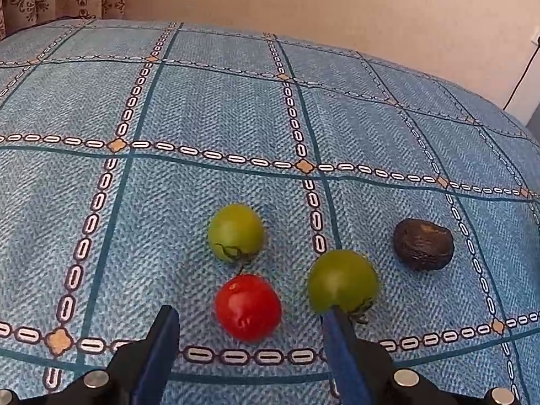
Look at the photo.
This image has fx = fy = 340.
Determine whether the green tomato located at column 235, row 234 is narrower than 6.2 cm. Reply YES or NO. YES
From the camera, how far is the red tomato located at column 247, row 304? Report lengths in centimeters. 12.5
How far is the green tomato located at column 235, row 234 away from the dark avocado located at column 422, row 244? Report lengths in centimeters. 10.8
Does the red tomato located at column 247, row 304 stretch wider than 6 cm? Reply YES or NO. NO
